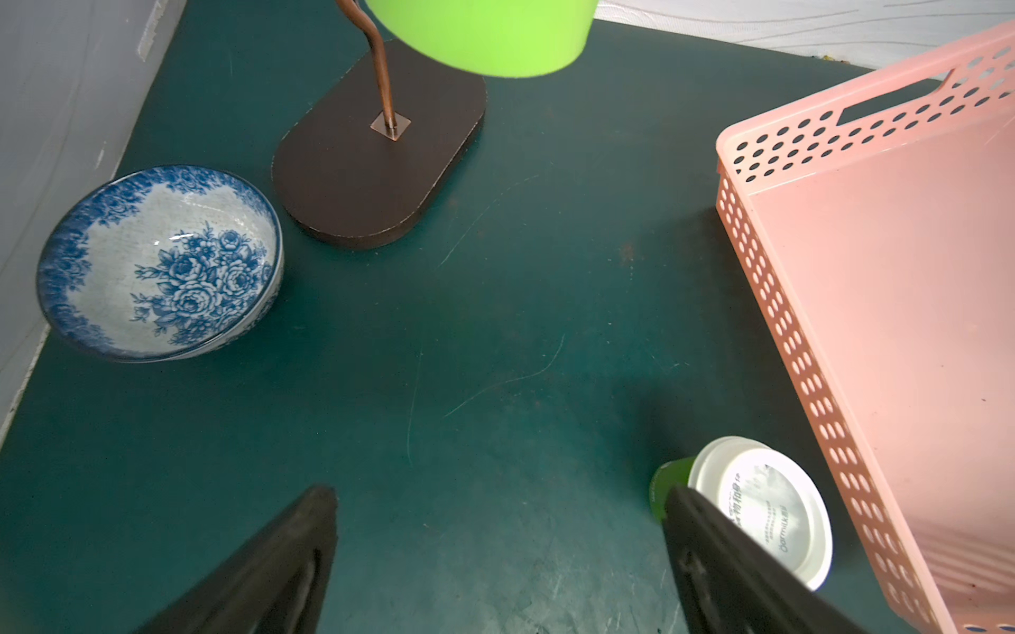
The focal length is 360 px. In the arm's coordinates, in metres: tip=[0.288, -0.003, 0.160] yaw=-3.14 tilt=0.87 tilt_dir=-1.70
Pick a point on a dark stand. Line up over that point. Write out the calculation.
Dark stand: pixel (361, 166)
Where the gripper would land: (465, 483)
Gap right in the picture: about -0.092 m
Gap up in the picture: about 0.214 m
Picture right, in the arm's axes = (cos(yaw), sin(yaw)) = (cos(-3.14), sin(-3.14)) = (-1.000, -0.002)
Picture up, in the arm's axes = (-sin(yaw), cos(yaw)) = (0.002, -1.000)
Move = gap right * picture right + gap up * picture up = -0.092 * (-1.000, -0.002) + 0.214 * (0.002, -1.000) = (0.092, -0.214) m
New position = tip + move = (0.288, -0.003) + (0.092, -0.214) = (0.380, -0.217) m
Distance to move = sqrt(0.092^2 + (-0.214)^2) = 0.233 m
Lined up already (within 0.02 m)? 0.233 >= 0.02, so no
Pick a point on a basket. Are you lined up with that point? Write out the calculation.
Basket: pixel (865, 210)
Where the gripper would land: (465, 483)
Gap right in the picture: about 0.331 m
Gap up in the picture: about 0.200 m
Picture right, in the arm's axes = (cos(yaw), sin(yaw)) = (cos(-3.14), sin(-3.14)) = (-1.000, -0.002)
Picture up, in the arm's axes = (-sin(yaw), cos(yaw)) = (0.002, -1.000)
Move = gap right * picture right + gap up * picture up = 0.331 * (-1.000, -0.002) + 0.200 * (0.002, -1.000) = (-0.331, -0.201) m
New position = tip + move = (0.288, -0.003) + (-0.331, -0.201) = (-0.043, -0.204) m
Distance to move = sqrt((-0.331)^2 + (-0.201)^2) = 0.387 m
Lined up (within 0.02 m)? 0.387 >= 0.02, so no
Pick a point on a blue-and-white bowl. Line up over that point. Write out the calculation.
Blue-and-white bowl: pixel (160, 273)
Where the gripper would land: (465, 483)
Gap right in the picture: about -0.207 m
Gap up in the picture: about 0.119 m
Picture right, in the arm's axes = (cos(yaw), sin(yaw)) = (cos(-3.14), sin(-3.14)) = (-1.000, -0.002)
Picture up, in the arm's axes = (-sin(yaw), cos(yaw)) = (0.002, -1.000)
Move = gap right * picture right + gap up * picture up = -0.207 * (-1.000, -0.002) + 0.119 * (0.002, -1.000) = (0.207, -0.119) m
New position = tip + move = (0.288, -0.003) + (0.207, -0.119) = (0.495, -0.122) m
Distance to move = sqrt(0.207^2 + (-0.119)^2) = 0.239 m
Lined up already (within 0.02 m)? 0.239 >= 0.02, so no
